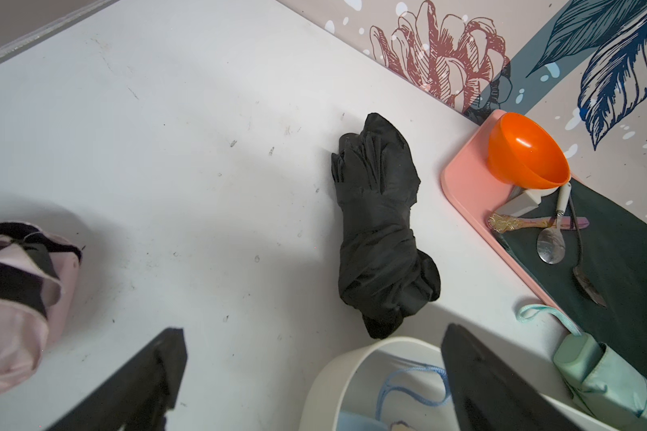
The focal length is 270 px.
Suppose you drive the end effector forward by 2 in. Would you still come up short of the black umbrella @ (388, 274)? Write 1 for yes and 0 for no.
1
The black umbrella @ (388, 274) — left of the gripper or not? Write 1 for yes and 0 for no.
0
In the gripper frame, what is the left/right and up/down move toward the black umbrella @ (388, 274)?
2.2 in to the right; 2.4 in down
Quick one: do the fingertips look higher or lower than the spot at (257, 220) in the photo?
lower
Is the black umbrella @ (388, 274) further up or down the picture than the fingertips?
up
